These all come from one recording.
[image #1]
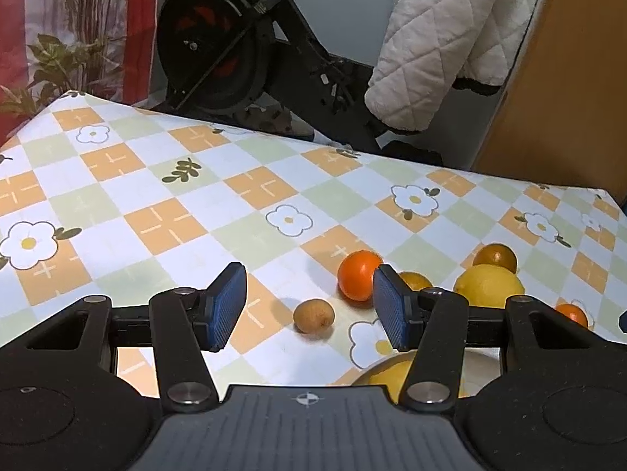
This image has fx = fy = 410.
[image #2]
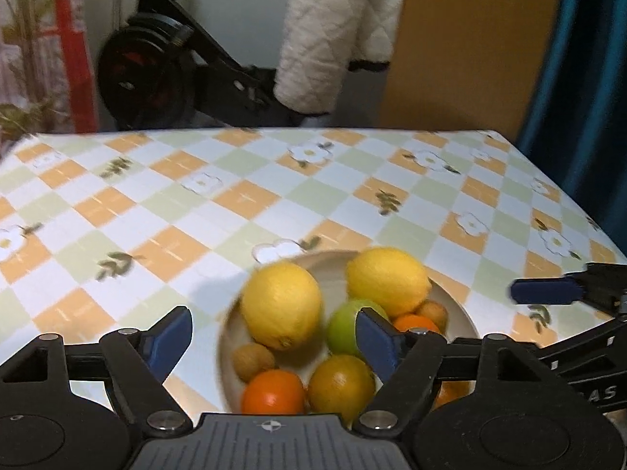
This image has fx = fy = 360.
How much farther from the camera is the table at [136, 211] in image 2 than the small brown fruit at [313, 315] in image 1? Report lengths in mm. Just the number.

93

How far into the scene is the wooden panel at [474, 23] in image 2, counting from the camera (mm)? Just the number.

532

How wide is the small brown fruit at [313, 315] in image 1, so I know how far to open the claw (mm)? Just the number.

29

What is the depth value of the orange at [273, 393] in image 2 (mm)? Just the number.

193

